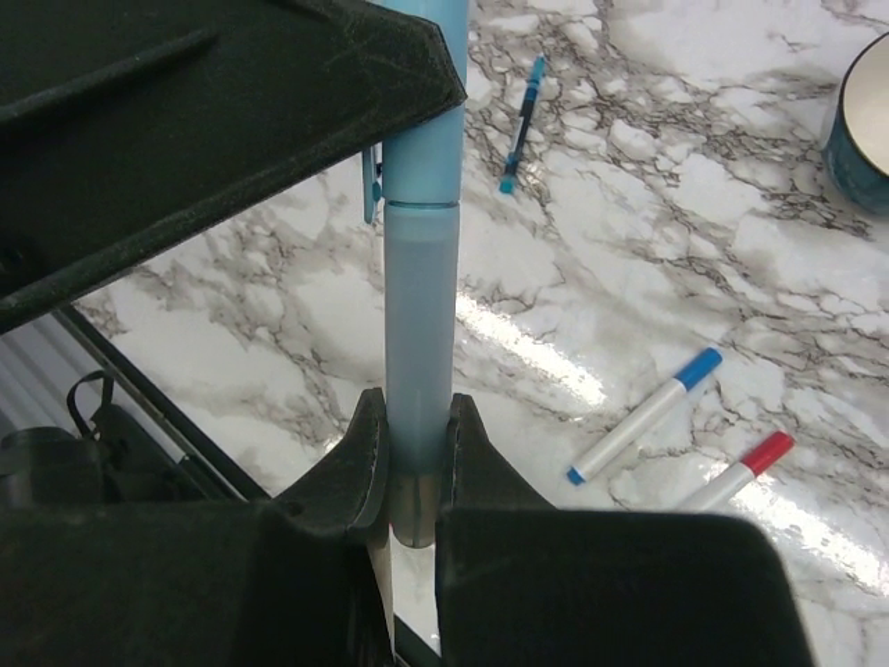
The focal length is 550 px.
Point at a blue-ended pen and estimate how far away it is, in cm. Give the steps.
Pixel: (668, 396)
Endpoints: (570, 480), (717, 353)
Size in the image = sqrt((717 - 570)**2 + (480 - 353)**2) = 194 px
Actual size ~ 12.2 cm
Distance from the camera = focal length * actual size / size in the image = 550 * 12.2 / 194 = 34.6 cm
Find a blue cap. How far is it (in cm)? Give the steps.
Pixel: (709, 360)
Endpoints: (681, 383), (717, 352)
Size in the image = sqrt((717 - 681)**2 + (383 - 352)**2) = 48 px
Actual size ~ 3.0 cm
Distance from the camera = focal length * actual size / size in the image = 550 * 3.0 / 48 = 34.4 cm
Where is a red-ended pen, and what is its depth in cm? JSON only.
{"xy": [775, 445], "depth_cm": 32.1}
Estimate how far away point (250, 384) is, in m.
0.425
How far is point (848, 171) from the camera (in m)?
0.311
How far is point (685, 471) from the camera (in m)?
0.336
